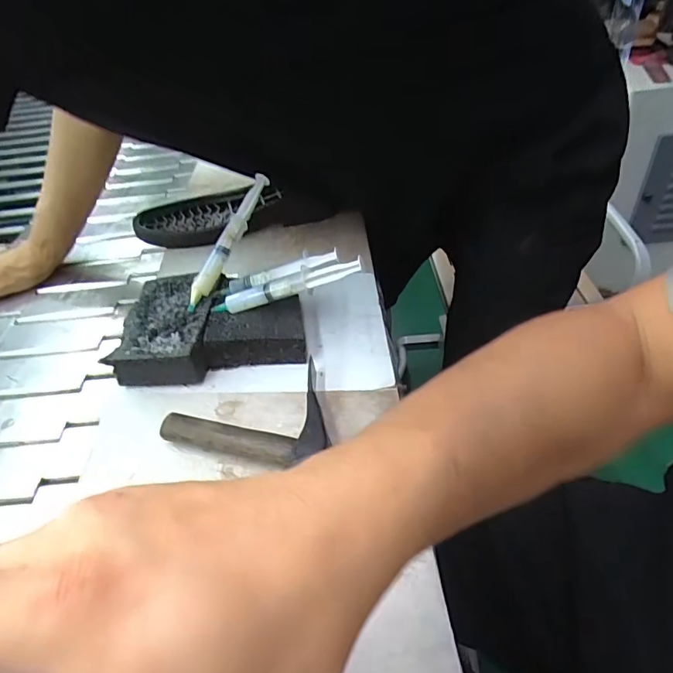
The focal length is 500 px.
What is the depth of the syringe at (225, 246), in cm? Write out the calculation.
Edges: (264, 175), (189, 310)
True size ≈ 15.0 cm
Size in pixels = √((264 − 189)² + (310 − 175)²) = 154 px
Depth = focal length × true size / size in pixels = 500 × 15.0 / 154 = 48.7 cm
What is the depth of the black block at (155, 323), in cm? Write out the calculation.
Edges: (156, 278), (155, 386)
True size ≈ 10.1 cm
Size in pixels = √((156 − 155)² + (386 − 278)²) = 108 px
Depth = focal length × true size / size in pixels = 500 × 10.1 / 108 = 46.8 cm
